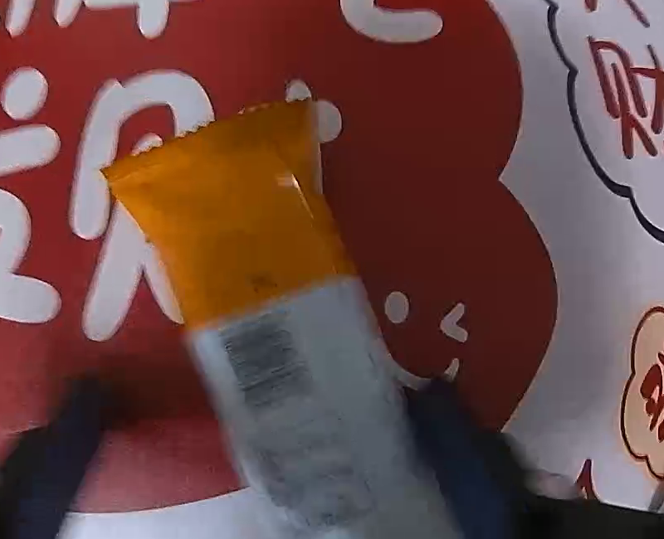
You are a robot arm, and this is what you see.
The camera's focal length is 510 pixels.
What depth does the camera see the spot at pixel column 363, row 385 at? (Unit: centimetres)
Around 10.6 centimetres.
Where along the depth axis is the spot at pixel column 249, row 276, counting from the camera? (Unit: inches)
Around 4.2 inches.
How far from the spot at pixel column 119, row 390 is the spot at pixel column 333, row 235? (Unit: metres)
Around 0.065 metres.
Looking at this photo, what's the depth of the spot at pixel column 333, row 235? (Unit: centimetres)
Around 11.1 centimetres.
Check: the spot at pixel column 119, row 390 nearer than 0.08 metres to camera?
No.
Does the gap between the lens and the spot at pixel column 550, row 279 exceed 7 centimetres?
Yes.
